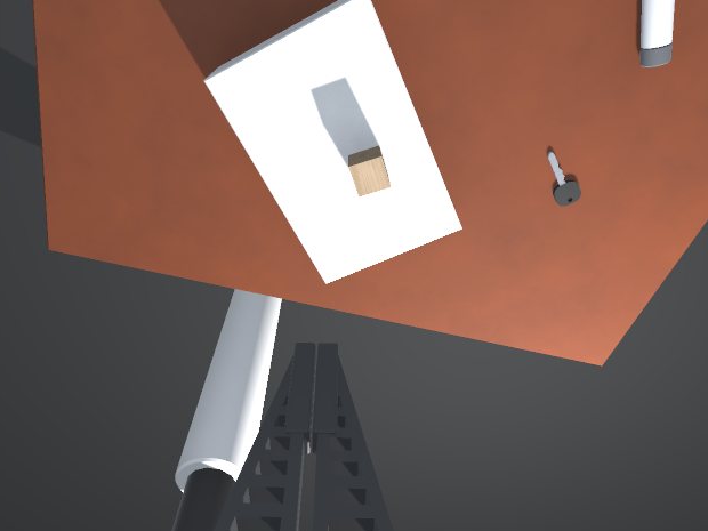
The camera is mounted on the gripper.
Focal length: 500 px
Q1. The box @ (330,119): less than 20 centimetres from camera? (Y/N)
A1. N.

Q2. Quick one: depth of the marker @ (657,13), in cm?
A2. Around 34.3 centimetres.

Q3. Distance from camera: which is greater, the key @ (563,186) or the point at (109,458)?
A3. The point at (109,458).

Q4. What's the distance from my viewpoint to the cube @ (369,171), in cm?
A4. Around 33.7 centimetres.

Q5. the point at (61,248) further than 20 centimetres from cam
(Y/N)
A5. Y.

Q6. Depth comparison between the point at (207,163) and the point at (75,296): which is farther?
A6. The point at (75,296).

